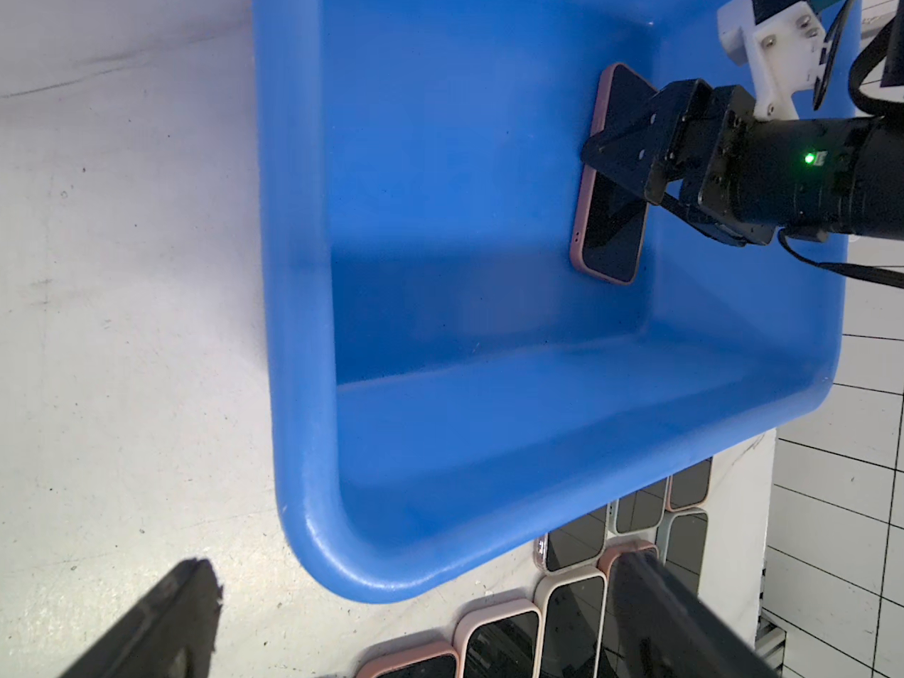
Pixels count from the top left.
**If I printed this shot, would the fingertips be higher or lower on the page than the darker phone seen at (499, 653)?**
Higher.

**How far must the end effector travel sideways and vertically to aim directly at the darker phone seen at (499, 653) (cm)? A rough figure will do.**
7 to the right, 28 down

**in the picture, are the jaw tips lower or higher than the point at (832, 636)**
Higher.

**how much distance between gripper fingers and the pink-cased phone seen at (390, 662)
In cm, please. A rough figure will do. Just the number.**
25

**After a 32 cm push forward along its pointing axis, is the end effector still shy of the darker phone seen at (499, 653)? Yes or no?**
No.

